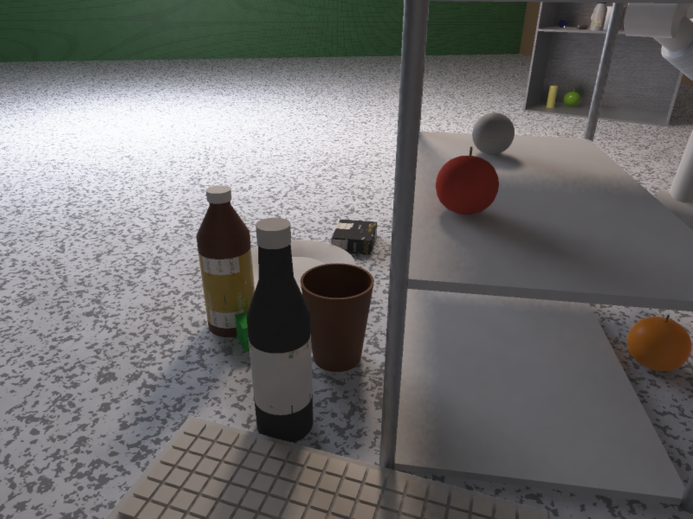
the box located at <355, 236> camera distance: 913mm.
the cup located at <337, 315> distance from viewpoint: 575mm.
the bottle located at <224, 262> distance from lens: 635mm.
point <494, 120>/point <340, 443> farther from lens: Point <494, 120>.
